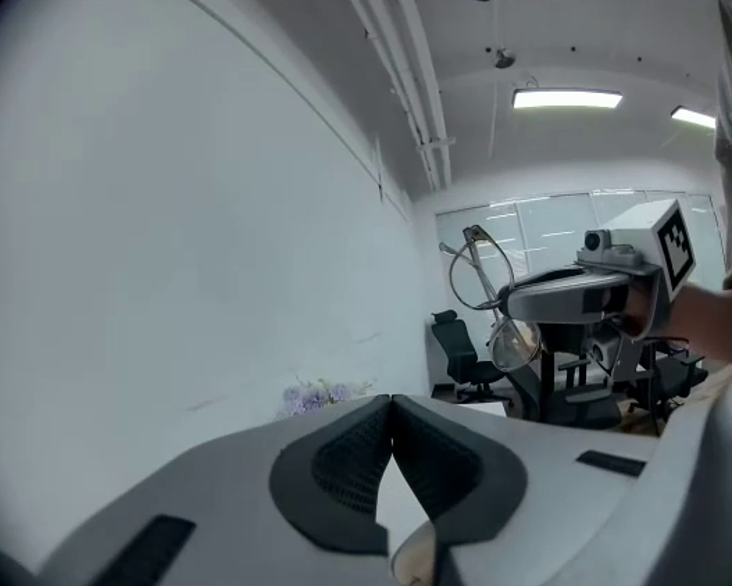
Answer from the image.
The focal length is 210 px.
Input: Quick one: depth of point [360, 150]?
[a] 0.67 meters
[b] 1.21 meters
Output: b
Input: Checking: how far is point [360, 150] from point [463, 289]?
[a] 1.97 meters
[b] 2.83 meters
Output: a
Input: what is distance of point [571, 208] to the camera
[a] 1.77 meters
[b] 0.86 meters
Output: a
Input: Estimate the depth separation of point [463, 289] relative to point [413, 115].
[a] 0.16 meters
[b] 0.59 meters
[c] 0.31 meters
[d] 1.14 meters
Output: d
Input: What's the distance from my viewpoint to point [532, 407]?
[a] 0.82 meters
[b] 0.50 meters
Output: a
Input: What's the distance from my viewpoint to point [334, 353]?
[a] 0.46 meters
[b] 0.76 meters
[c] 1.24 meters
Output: b
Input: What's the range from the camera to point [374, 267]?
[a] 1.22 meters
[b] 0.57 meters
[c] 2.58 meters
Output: a
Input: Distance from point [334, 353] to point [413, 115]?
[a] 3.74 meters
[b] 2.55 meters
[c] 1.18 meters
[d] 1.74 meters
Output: d
